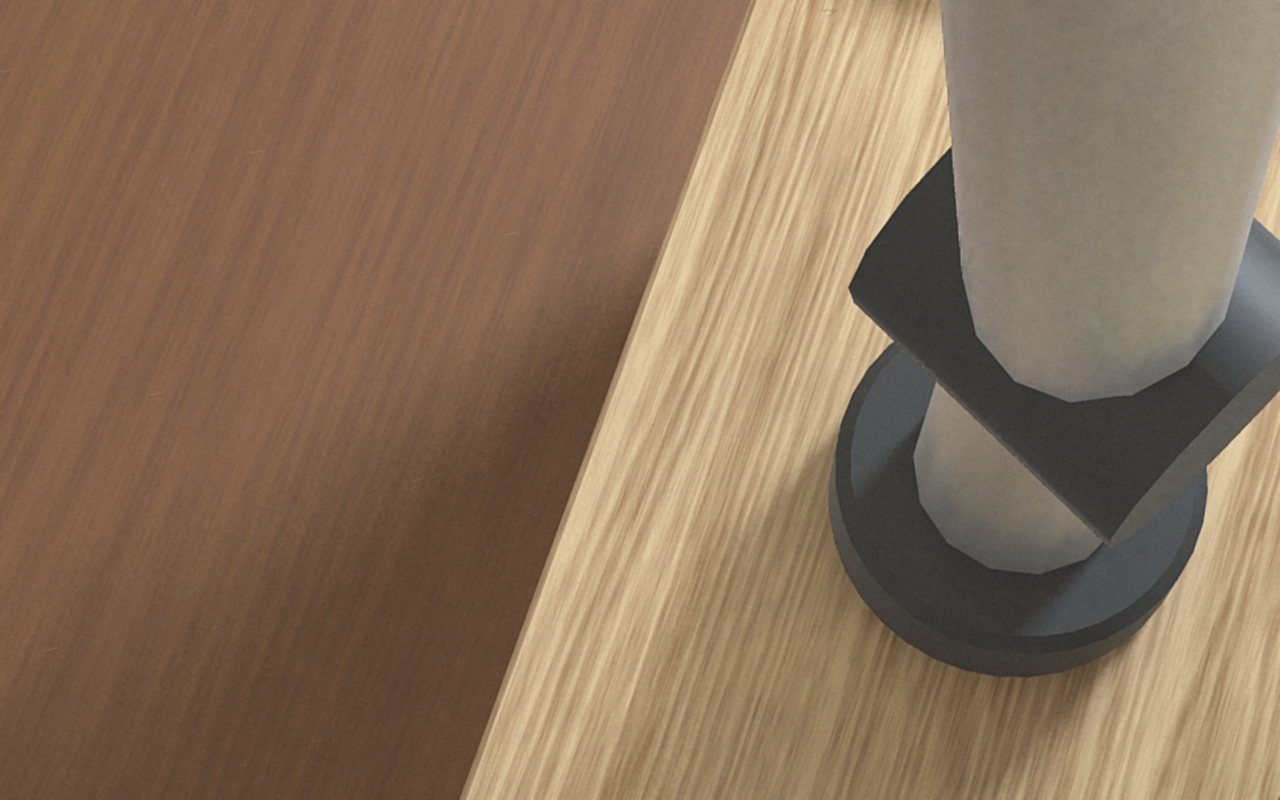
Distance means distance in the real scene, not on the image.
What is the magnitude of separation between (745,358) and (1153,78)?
446mm

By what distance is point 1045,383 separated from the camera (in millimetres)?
688

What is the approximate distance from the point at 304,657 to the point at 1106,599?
92.0 centimetres

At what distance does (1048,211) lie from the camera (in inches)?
21.37

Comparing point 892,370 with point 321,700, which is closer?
point 892,370

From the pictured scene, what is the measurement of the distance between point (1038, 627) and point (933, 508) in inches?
1.69

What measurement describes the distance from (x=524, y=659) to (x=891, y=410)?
0.12 metres

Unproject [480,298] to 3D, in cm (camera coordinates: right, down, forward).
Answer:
(-9.1, -5.8, 177.0)

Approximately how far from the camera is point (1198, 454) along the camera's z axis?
0.72 metres

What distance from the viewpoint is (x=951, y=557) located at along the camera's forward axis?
0.84 m

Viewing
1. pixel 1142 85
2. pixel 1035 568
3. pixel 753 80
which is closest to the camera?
pixel 1142 85

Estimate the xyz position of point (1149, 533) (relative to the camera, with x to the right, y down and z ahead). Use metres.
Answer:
(0.140, 0.037, 0.847)

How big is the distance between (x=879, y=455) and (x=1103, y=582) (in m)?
0.07

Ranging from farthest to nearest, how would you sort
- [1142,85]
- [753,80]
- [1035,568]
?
[753,80], [1035,568], [1142,85]

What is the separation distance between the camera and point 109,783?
1.68 meters

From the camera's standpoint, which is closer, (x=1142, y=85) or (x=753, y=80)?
(x=1142, y=85)

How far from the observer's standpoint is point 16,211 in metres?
1.78

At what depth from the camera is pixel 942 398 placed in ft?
2.58

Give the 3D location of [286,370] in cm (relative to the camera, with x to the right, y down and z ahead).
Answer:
(-20.1, -1.7, 175.5)

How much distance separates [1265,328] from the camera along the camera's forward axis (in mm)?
686

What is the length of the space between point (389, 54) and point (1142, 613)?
3.443 feet

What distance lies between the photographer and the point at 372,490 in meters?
1.73

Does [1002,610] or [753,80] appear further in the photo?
[753,80]
